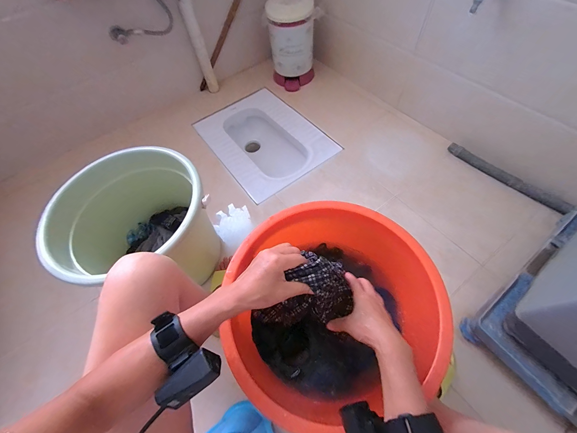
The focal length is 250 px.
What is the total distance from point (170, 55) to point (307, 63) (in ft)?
2.090

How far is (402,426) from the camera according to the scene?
0.828ft

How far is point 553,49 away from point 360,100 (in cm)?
64.1

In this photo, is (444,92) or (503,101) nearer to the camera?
(503,101)

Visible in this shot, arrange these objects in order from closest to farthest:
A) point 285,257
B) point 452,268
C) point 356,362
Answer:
point 285,257
point 356,362
point 452,268

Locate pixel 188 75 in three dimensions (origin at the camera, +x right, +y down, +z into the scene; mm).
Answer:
(-493, -699, 1244)

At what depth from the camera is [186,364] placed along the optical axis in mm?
286

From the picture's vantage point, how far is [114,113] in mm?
1174

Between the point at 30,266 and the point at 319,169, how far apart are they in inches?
42.32

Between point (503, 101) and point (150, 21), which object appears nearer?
point (503, 101)

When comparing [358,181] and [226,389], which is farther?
[358,181]

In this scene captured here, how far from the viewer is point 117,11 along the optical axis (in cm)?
93.1

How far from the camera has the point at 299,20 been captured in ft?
3.463

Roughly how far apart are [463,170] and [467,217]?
0.223 m

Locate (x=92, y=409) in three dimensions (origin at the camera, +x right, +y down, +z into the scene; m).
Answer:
(-0.203, 0.200, 0.260)

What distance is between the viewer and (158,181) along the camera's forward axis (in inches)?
29.66

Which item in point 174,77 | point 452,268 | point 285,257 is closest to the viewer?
point 285,257

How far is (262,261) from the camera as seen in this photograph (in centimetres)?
32.6

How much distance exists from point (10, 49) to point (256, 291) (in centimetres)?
125.0

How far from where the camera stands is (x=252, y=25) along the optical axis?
1235 mm

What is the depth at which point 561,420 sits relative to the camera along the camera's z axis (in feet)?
1.798

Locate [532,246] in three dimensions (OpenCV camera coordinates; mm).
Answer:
(750, 91, 773)

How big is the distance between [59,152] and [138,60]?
0.555 metres
